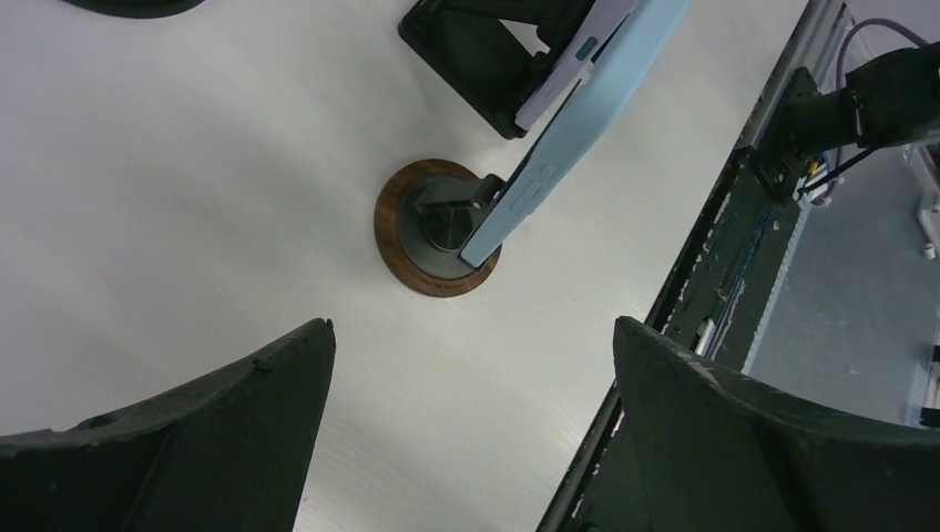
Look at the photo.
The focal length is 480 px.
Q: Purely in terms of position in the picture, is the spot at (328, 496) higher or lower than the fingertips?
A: Lower.
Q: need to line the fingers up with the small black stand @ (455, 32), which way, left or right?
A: Left.
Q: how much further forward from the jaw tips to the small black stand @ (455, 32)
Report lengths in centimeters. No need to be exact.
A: 26 cm.
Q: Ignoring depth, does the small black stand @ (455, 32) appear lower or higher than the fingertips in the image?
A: Higher.
